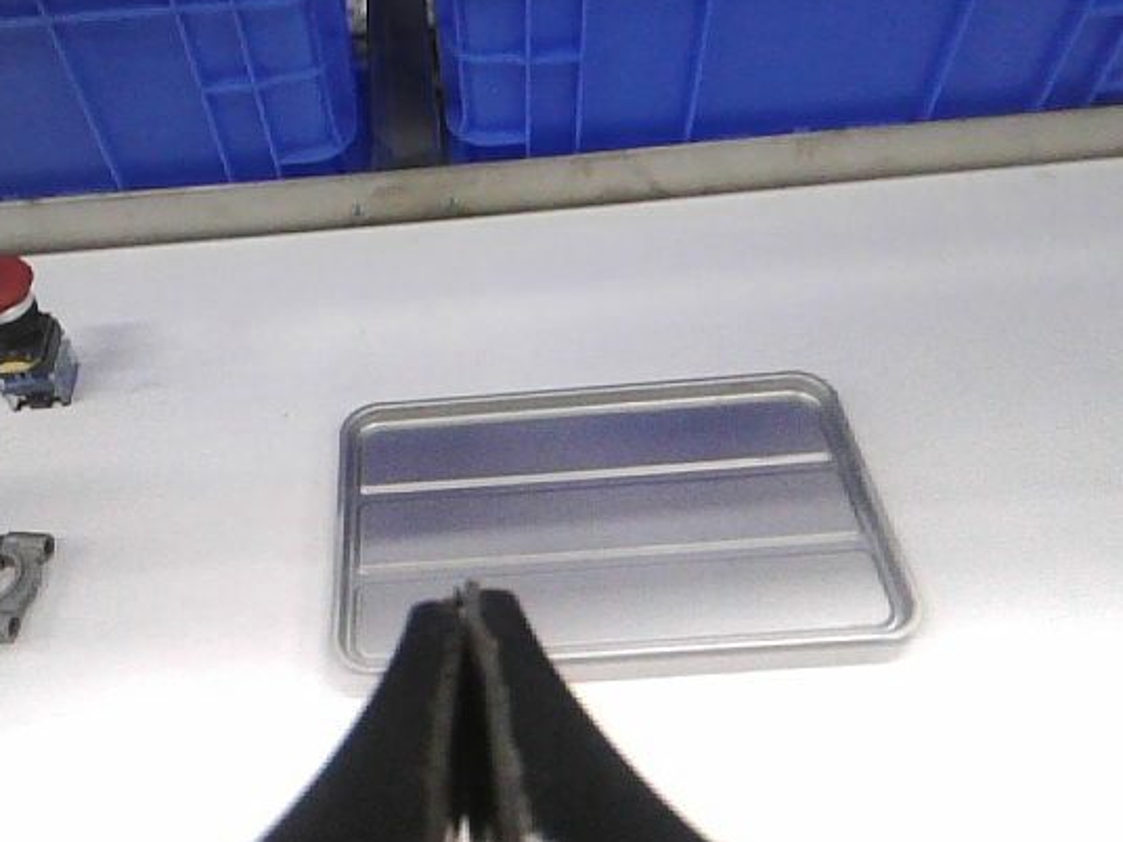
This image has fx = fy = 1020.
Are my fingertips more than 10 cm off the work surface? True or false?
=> true
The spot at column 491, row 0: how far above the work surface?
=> 13.3 cm
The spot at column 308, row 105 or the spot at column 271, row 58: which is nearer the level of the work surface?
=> the spot at column 308, row 105
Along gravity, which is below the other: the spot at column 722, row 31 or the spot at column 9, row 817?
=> the spot at column 9, row 817
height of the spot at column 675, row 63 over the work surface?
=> 8.4 cm
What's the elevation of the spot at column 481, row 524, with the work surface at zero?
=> 0.0 cm
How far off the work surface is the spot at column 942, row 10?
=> 9.9 cm
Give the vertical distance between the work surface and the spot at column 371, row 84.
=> 4.8 cm
